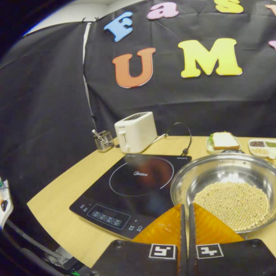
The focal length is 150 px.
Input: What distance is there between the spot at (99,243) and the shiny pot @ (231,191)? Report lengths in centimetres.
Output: About 36.7 cm apart.
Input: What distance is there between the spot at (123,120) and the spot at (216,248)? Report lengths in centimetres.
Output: About 68.9 cm apart.
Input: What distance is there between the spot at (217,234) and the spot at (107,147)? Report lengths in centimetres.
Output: About 74.1 cm apart.
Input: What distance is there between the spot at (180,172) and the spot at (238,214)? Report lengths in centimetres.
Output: About 18.7 cm apart.
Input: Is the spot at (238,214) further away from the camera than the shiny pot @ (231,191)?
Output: nope
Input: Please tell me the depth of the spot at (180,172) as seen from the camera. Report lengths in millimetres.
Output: About 342 mm from the camera.
